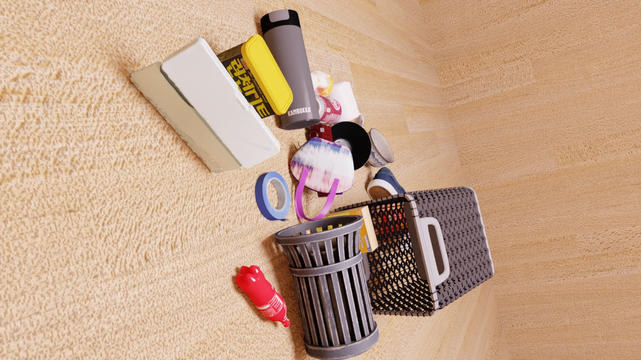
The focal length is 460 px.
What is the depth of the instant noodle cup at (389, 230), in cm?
129.7
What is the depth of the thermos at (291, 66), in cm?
96.8
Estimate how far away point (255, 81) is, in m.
0.76
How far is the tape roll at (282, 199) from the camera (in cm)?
86.4
